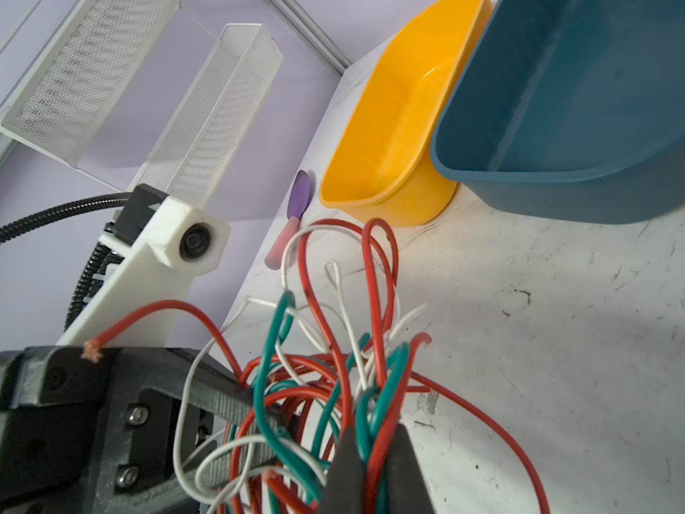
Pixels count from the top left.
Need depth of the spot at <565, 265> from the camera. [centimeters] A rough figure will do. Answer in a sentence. Looking through the camera, the spot at <565, 265> is about 19 centimeters away.
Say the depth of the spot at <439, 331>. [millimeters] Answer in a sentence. Seen from the camera, the spot at <439, 331> lies at a depth of 246 millimeters.
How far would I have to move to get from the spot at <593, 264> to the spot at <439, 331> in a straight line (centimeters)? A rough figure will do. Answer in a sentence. The spot at <593, 264> and the spot at <439, 331> are 11 centimeters apart.
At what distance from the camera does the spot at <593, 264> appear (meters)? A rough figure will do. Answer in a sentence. The spot at <593, 264> is at a depth of 0.18 meters.
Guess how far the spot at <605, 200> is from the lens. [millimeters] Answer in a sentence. In this image, the depth of the spot at <605, 200> is roughly 152 millimeters.
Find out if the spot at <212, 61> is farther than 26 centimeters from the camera Yes
